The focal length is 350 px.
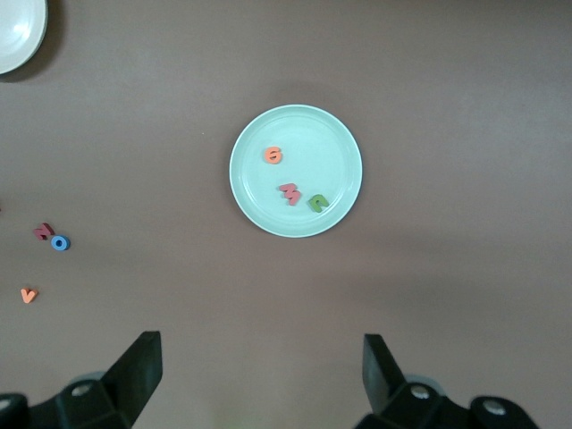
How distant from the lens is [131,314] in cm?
59.4

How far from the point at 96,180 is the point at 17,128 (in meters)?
0.14

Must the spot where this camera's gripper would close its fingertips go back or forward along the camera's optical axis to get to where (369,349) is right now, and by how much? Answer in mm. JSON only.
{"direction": "back", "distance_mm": 28}

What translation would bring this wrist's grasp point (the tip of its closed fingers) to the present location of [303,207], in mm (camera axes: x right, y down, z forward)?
(35, -73, 383)

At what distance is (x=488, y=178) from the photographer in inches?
21.31

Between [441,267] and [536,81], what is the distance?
12.43 inches

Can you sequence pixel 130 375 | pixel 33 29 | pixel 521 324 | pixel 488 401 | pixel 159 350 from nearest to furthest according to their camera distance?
1. pixel 488 401
2. pixel 130 375
3. pixel 159 350
4. pixel 33 29
5. pixel 521 324

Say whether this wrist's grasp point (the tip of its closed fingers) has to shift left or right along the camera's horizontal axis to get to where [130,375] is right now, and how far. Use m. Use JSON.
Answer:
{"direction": "left", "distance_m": 0.044}

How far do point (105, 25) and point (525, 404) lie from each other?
3.072 feet

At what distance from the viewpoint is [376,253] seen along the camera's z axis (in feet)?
1.86

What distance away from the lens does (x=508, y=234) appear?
0.56 metres

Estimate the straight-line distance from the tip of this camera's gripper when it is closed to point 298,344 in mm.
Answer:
468

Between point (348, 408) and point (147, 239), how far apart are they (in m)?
0.47

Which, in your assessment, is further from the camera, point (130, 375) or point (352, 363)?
point (352, 363)

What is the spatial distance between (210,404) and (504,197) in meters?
0.62

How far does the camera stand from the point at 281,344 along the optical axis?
602 millimetres

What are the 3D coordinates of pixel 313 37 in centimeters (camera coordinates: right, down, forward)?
(3.6, -26.0, 50.2)

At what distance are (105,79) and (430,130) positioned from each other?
0.50 metres

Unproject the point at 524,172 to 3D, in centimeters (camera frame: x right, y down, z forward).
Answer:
(37.1, -6.8, 53.9)

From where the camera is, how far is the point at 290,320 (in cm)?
59.2

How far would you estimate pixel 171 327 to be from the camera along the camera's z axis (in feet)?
1.96

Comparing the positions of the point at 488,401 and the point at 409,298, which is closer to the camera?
the point at 488,401

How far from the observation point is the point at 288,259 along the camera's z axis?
0.57 m

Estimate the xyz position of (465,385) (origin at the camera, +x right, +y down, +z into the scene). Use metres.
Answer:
(0.317, 0.304, 0.614)

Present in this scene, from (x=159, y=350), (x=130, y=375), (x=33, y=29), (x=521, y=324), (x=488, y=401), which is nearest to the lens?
(x=488, y=401)

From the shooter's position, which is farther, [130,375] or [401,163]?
[401,163]

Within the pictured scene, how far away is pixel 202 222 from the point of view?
1.835 feet
